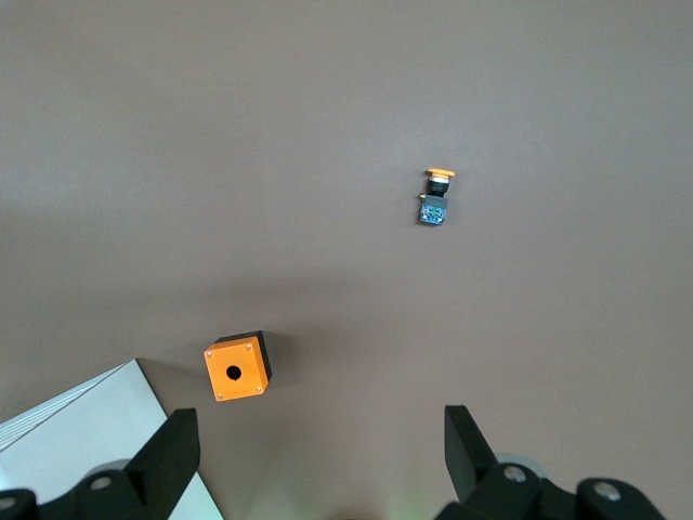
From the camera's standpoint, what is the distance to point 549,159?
23.63 inches

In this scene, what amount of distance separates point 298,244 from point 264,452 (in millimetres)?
346

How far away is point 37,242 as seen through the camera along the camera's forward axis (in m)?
0.641

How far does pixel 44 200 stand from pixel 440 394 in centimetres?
67.8

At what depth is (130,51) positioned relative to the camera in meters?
0.598

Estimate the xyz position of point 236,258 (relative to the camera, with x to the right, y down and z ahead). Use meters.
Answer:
(-0.171, -0.005, 0.636)

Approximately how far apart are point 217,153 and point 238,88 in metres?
0.098

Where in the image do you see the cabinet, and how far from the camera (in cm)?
(76, 438), 48.5 cm

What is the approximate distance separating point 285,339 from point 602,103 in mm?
576

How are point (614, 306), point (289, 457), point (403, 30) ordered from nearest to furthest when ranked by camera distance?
1. point (403, 30)
2. point (614, 306)
3. point (289, 457)

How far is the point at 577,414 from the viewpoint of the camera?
0.654 m

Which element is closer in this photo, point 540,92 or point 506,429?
point 540,92

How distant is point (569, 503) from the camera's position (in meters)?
0.100

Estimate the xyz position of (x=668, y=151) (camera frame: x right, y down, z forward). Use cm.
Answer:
(45.7, -15.8, 59.3)

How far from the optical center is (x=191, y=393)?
26.32 inches

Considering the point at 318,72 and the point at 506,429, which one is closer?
the point at 318,72

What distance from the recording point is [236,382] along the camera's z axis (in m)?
0.597

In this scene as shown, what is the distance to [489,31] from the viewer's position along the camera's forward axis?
0.577 meters
